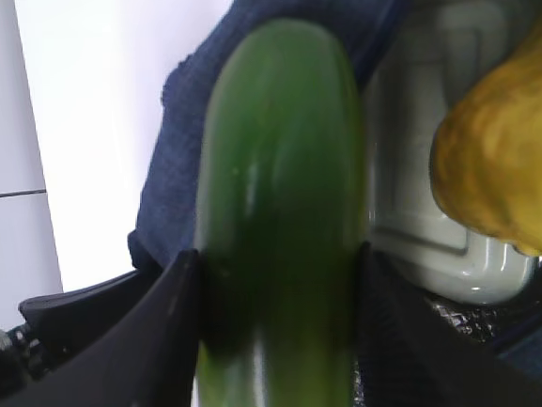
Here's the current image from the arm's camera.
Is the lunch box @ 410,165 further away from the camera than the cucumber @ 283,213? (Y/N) Y
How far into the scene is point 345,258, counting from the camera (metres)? 0.102 m
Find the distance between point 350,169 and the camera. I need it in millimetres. 101 mm
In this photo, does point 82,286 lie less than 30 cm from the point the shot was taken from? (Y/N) N
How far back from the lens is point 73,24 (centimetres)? 50.4 cm
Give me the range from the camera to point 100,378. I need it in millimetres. 69 mm
